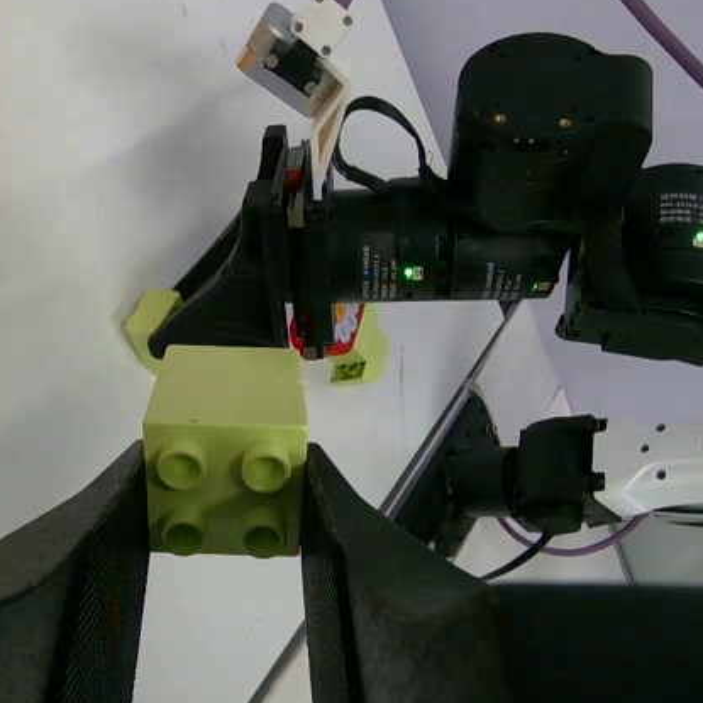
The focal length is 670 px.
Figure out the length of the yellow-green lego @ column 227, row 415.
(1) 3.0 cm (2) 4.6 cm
2
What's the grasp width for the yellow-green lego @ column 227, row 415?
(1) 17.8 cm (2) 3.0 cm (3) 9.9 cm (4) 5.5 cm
2
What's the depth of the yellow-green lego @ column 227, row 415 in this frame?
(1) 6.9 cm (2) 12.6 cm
2
